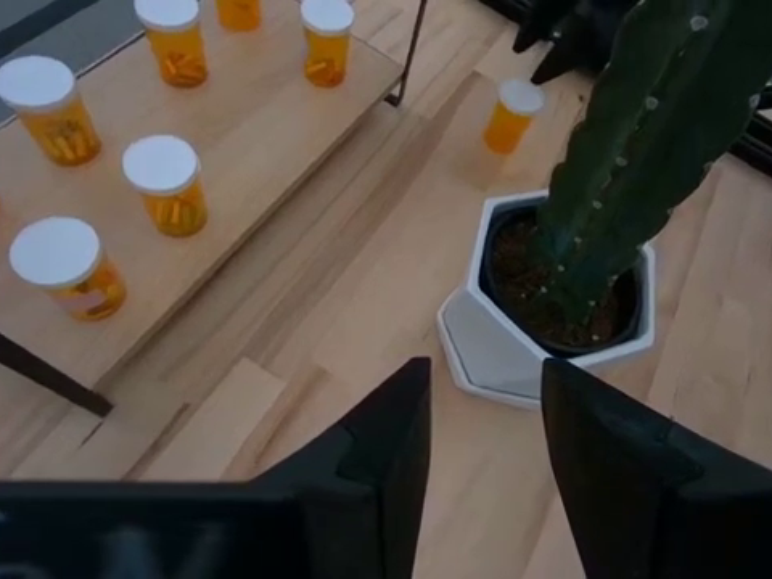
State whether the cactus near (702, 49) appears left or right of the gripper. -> right
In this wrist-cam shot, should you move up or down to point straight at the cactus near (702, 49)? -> up
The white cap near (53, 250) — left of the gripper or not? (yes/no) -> yes
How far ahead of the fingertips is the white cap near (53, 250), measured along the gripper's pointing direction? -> 19.4 centimetres
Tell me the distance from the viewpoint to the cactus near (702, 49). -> 18.8 centimetres
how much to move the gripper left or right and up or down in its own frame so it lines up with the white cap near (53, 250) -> left: 23.9 centimetres and down: 2.3 centimetres
